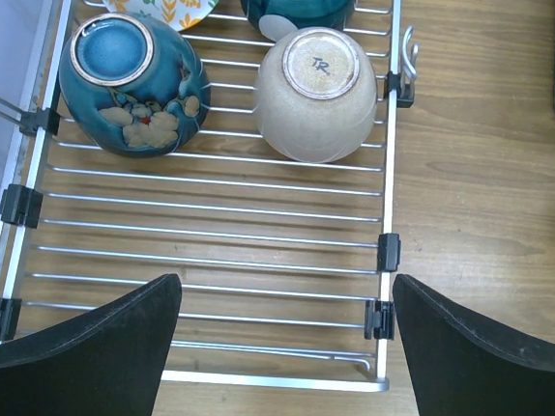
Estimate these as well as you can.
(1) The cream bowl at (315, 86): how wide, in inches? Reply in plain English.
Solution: The span of the cream bowl at (315, 86) from edge to edge is 4.0 inches.
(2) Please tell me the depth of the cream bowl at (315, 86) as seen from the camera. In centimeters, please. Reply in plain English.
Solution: The distance between the lens and the cream bowl at (315, 86) is 29.1 centimeters.
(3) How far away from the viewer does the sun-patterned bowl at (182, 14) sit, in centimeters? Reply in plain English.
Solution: Looking through the camera, the sun-patterned bowl at (182, 14) is about 35.1 centimeters away.
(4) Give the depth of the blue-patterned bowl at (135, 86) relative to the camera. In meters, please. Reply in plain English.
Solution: From where the picture was taken, the blue-patterned bowl at (135, 86) is about 0.282 meters away.
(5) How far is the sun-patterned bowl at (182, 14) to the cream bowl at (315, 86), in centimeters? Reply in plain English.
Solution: The distance separating the sun-patterned bowl at (182, 14) and the cream bowl at (315, 86) is roughly 16.4 centimeters.
